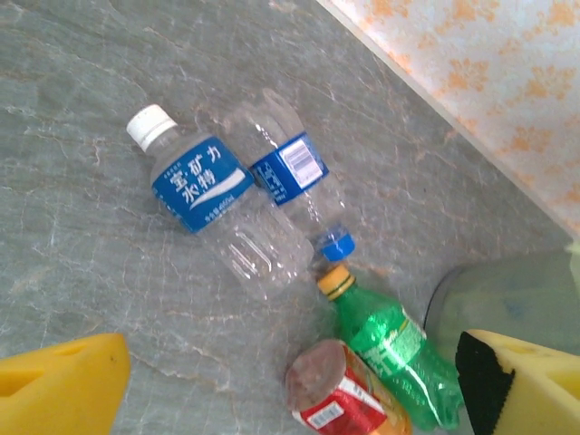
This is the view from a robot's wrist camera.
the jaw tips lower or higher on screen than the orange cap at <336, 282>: lower
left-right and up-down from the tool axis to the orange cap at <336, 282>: right by 1.6 inches; down by 4.4 inches
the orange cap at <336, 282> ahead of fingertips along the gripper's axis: 7.3 inches
